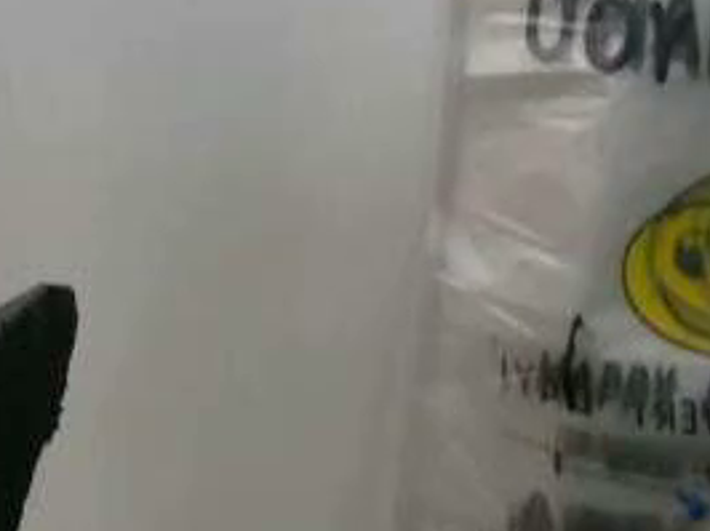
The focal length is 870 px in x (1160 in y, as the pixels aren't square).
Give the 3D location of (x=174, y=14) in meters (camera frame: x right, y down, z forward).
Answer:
(-0.096, -0.100, 0.466)

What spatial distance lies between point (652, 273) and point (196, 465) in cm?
27.4

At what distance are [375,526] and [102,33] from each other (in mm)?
267

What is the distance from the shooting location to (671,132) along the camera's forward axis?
0.445 m

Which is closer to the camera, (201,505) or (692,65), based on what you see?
(692,65)

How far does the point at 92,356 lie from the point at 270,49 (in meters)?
0.170

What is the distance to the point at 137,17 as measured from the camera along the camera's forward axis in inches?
18.33

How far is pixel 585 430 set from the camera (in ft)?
1.525

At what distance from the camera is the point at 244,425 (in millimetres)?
515

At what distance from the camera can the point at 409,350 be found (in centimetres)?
50.3

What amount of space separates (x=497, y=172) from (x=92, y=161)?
0.729 feet

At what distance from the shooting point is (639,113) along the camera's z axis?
0.444 metres

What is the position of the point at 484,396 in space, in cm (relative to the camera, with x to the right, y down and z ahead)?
(7.1, 5.4, 47.7)

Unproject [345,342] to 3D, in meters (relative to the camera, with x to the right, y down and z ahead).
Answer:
(-0.005, 0.034, 0.504)

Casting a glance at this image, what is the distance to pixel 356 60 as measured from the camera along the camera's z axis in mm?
471

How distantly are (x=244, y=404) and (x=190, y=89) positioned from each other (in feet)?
0.462

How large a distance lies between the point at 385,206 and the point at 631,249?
0.132 m

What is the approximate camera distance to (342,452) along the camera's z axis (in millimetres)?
519

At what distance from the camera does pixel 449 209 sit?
47.5cm
